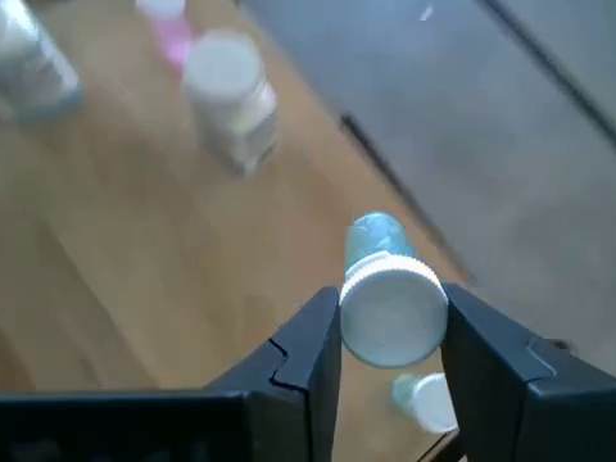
**Question:** quick q: point <436, 105> farther from cam than the bottle seen at <392, 306>?
**Answer:** Yes.

**Question:** Is point <311, 96> nearer the camera than point <596, 241>, or is it the reverse?
**Answer:** Point <311, 96>.

**Question:** From where this photo was taken, how far away is point <487, 81> (cm)?
**Answer:** Approx. 154.4 cm.

**Question:** Give the 3D distance separating the bottle seen at <392, 306> and point <383, 21>. (Unit: cm)
**Answer:** Approx. 174.7 cm.

**Question:** Estimate how far from the lens point <30, 63> is. (Unit: cm)
**Answer:** Approx. 25.6 cm.

**Question:** Give me the depth of point <134, 312>. (Unit: cm)
**Answer:** Approx. 26.3 cm.

